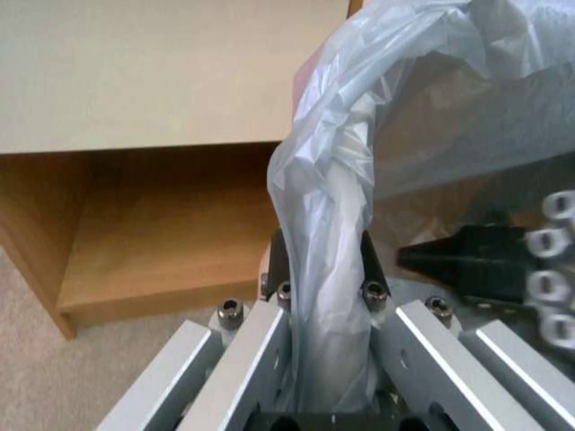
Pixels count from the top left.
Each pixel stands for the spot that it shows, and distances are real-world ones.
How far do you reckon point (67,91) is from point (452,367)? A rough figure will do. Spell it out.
thirty-one centimetres
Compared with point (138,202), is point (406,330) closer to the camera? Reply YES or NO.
YES
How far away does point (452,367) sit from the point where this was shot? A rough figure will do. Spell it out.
seven centimetres
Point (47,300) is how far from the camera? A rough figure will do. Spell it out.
forty-one centimetres
